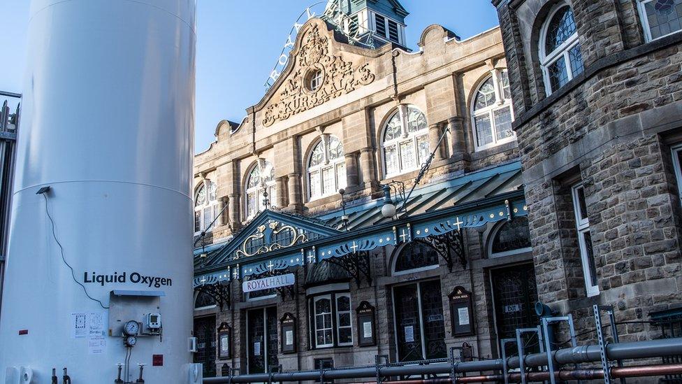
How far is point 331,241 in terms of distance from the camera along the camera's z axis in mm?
19422

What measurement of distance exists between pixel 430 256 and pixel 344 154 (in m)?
5.86

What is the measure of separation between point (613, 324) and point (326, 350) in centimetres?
1460

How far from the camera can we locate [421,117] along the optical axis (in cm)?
2317

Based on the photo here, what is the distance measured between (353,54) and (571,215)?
586 inches

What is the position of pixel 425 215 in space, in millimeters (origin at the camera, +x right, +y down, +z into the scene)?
(2125, 577, 17406)

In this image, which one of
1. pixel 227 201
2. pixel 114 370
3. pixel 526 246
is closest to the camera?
pixel 114 370

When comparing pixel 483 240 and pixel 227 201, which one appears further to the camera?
pixel 227 201

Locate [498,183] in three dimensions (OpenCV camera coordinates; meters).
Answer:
(4.27, -0.23, 18.84)

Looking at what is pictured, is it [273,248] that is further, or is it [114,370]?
[273,248]

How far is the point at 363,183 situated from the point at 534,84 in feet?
36.7

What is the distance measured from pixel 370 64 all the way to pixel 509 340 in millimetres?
16096

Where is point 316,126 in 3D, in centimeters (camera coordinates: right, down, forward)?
(-89, -240, 2566)

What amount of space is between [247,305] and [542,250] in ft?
50.9

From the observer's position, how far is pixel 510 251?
62.3ft

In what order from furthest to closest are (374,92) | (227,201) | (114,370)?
(227,201) > (374,92) > (114,370)

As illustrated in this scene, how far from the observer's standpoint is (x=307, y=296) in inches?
922

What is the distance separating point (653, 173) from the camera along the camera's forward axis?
392 inches

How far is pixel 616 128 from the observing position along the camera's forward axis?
34.2 ft

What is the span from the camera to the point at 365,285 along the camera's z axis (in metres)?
21.7

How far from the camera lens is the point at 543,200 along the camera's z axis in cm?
1230

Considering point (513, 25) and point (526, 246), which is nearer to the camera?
point (513, 25)

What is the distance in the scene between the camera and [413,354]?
66.7 ft
